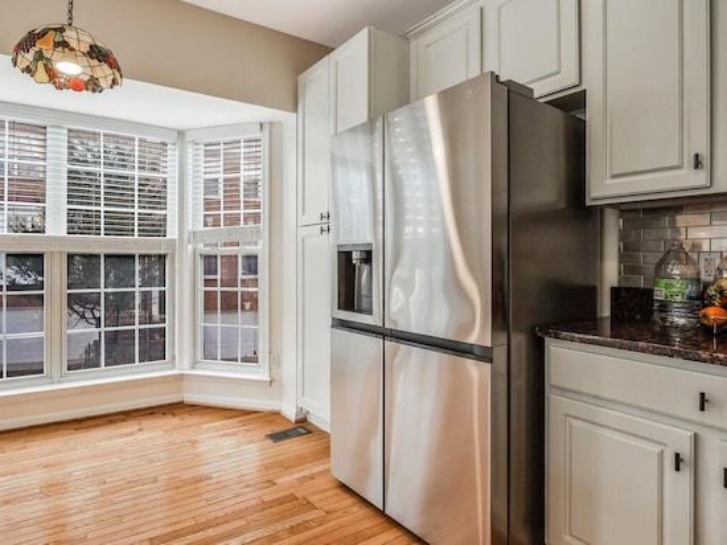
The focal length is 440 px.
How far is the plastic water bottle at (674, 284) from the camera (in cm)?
182.7
